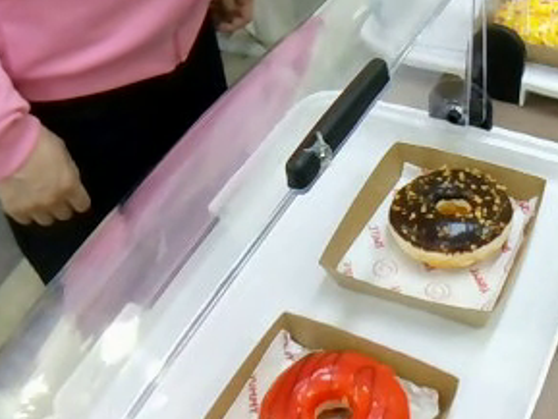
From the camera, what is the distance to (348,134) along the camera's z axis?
1.090 ft

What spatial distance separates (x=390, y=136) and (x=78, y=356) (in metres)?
0.389

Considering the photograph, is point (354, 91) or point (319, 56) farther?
point (319, 56)

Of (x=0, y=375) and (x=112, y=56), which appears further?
(x=112, y=56)

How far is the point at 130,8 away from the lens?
0.709 metres

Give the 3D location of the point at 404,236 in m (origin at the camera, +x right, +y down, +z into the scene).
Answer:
(0.092, 0.019, 0.508)

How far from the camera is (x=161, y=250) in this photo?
0.312 meters

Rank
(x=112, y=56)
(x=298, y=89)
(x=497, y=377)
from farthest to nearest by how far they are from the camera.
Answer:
(x=112, y=56) → (x=497, y=377) → (x=298, y=89)

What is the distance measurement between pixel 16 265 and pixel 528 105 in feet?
5.454

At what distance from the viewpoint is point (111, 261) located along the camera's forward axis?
0.322m

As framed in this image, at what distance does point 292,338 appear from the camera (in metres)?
0.466

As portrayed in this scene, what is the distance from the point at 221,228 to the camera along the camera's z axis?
30.6cm

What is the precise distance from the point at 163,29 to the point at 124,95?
0.100 metres

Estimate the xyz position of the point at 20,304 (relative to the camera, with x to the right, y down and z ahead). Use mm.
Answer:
(-721, 245, 1840)

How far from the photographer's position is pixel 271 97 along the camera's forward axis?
38.9 centimetres

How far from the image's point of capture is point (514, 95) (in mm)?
635

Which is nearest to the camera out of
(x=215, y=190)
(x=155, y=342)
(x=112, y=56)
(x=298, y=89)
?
(x=155, y=342)

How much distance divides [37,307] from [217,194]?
10.3 centimetres

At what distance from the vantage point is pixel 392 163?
56.7 centimetres

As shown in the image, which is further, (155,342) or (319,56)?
(319,56)

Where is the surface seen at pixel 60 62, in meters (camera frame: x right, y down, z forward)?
(-0.231, -0.155, 0.705)

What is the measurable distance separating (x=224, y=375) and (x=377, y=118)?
0.279m

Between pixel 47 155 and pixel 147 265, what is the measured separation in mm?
432
